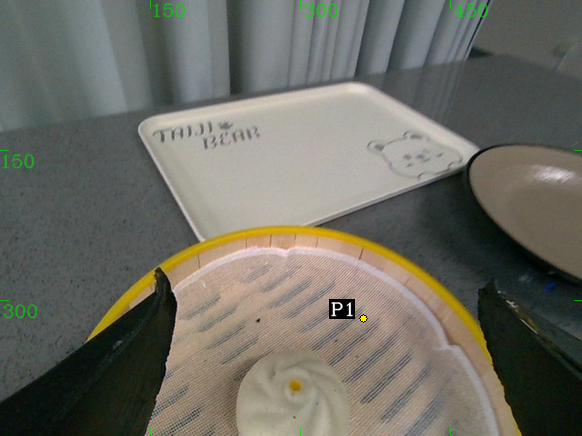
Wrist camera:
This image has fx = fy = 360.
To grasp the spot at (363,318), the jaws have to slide right.
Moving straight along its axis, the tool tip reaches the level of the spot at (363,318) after 4.1 inches.
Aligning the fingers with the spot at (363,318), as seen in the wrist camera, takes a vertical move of 4.4 inches down.
